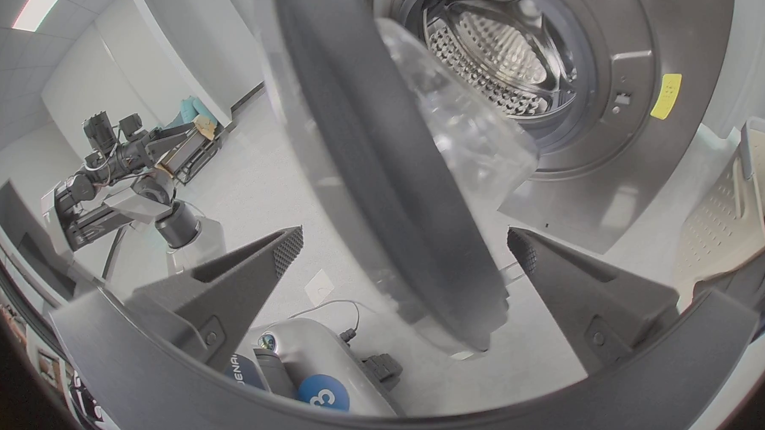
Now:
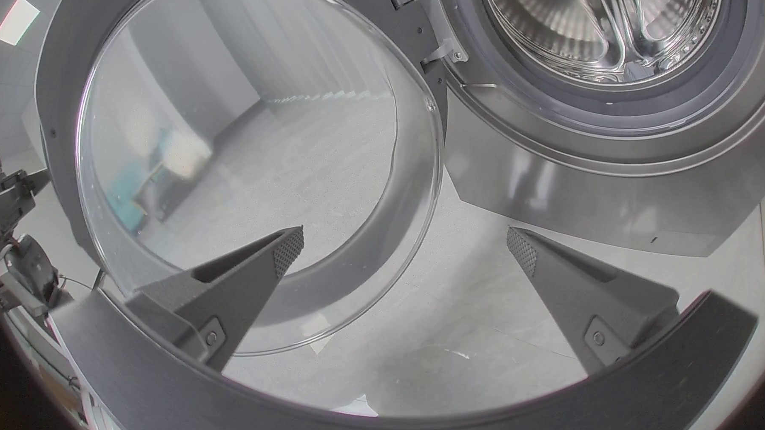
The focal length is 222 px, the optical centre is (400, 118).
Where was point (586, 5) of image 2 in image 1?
[526, 44]
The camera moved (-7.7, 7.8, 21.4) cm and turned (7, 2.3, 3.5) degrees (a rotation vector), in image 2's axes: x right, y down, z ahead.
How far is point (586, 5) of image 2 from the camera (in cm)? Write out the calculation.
Same point in image 1: (526, 44)
Lens distortion: too large to triangulate
Estimated depth ≈ 33.0 cm
